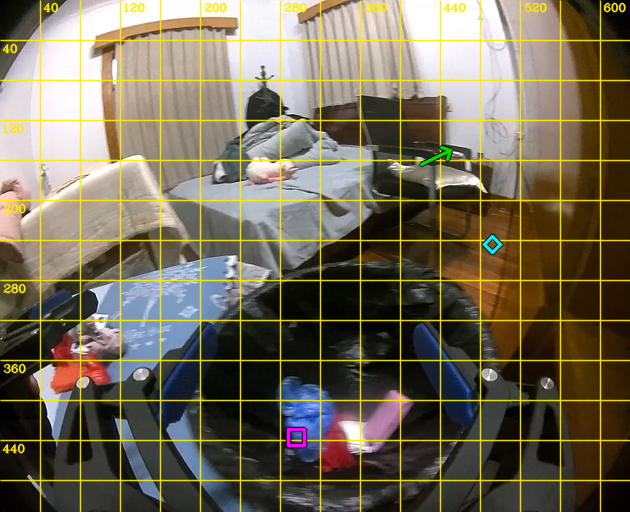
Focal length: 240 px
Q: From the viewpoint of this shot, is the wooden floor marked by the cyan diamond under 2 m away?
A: yes
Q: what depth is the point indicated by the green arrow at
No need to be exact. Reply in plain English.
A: Close to 1.2 m.
